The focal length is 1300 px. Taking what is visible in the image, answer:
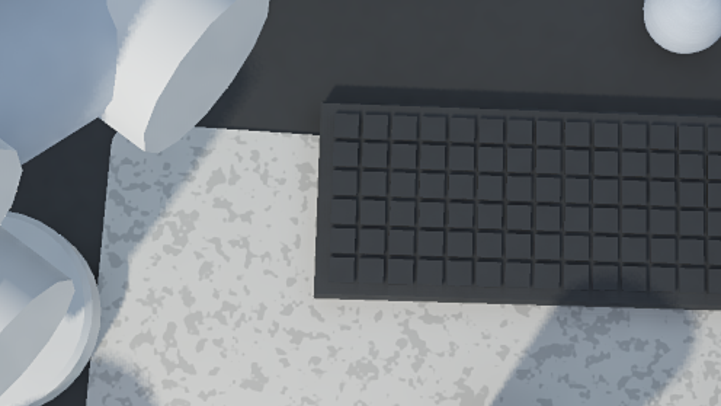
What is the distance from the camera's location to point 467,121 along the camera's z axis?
2.808ft

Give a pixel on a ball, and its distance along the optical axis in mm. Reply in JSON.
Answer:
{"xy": [686, 10], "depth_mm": 834}

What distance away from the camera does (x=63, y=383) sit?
817mm

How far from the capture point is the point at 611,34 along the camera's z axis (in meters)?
0.89

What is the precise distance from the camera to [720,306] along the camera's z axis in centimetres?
83.7

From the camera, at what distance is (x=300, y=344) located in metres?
0.85

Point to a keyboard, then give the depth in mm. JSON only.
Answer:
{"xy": [544, 207], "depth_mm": 845}

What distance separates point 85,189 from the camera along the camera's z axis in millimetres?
866

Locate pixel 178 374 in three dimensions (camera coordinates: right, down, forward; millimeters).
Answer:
(-117, 111, 842)

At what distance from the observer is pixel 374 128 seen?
0.85 m

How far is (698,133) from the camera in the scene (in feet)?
2.81

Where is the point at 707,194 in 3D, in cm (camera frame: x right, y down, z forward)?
(22.9, -0.6, 84.9)
